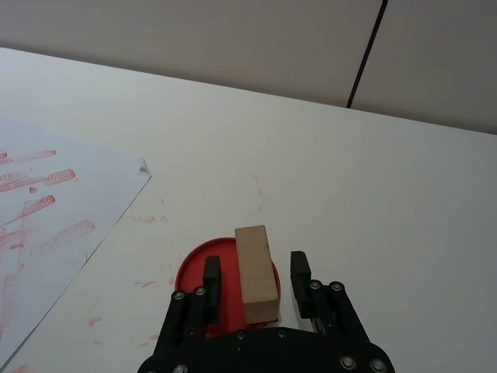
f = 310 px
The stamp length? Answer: 5.0 centimetres.
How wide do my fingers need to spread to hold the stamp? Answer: 1.9 centimetres.
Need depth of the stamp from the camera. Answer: 16.1 centimetres.
